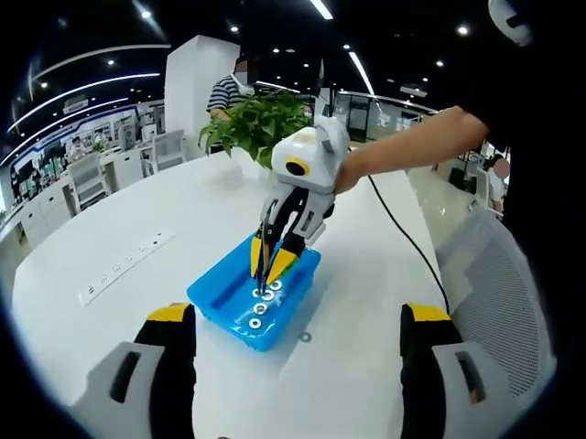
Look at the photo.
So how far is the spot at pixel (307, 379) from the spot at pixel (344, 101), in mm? The distance is about 6777 millimetres.
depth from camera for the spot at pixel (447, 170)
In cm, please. About 386.7 centimetres from the camera.
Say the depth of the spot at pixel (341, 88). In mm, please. It's 4911 millimetres away.
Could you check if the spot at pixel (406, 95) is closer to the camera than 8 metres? yes
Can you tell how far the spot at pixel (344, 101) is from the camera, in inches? The camera is 210.3 inches from the spot at pixel (344, 101).
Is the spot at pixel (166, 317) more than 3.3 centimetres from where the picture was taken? yes
